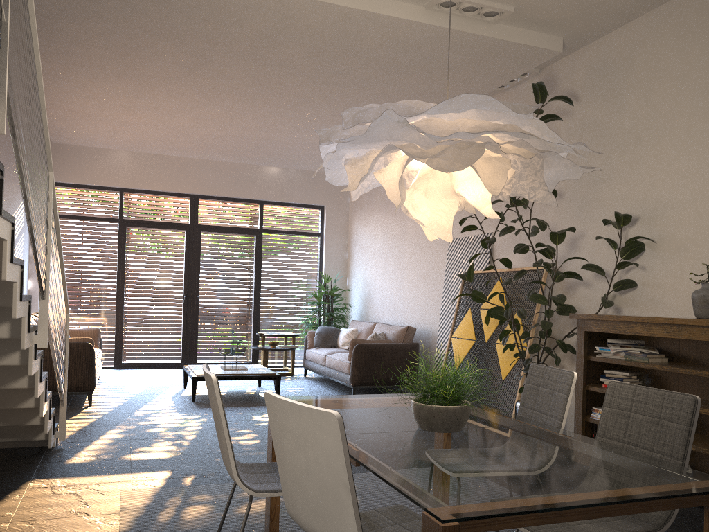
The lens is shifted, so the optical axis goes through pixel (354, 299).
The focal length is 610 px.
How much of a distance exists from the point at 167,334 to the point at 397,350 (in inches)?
172

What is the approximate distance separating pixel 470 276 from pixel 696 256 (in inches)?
82.1

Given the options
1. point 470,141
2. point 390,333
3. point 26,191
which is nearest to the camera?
point 470,141

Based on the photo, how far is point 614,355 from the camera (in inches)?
180

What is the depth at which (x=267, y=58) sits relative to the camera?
5647mm

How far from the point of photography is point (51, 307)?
374 centimetres

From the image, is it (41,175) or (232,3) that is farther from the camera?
(232,3)

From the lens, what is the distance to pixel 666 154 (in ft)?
15.1

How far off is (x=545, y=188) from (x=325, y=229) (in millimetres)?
8759

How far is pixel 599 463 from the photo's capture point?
6.46ft

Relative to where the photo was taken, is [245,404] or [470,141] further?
[245,404]

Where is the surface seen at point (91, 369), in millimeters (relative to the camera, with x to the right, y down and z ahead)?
(-2813, 745, 6546)

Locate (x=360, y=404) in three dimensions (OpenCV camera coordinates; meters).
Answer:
(0.03, 0.50, 2.97)

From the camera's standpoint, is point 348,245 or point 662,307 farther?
point 348,245

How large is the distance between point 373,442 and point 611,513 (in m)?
0.81

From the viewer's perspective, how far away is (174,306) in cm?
1023

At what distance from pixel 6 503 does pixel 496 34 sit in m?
4.86

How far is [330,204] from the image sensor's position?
36.1 ft

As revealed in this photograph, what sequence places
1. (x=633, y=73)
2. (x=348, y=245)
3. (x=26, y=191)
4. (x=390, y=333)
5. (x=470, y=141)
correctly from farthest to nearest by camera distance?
(x=348, y=245) → (x=390, y=333) → (x=633, y=73) → (x=26, y=191) → (x=470, y=141)

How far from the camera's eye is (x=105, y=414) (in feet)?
20.1

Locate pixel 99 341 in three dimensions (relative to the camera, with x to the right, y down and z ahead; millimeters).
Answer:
(-3511, 569, 8437)

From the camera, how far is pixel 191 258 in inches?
404

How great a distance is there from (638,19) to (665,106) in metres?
0.83
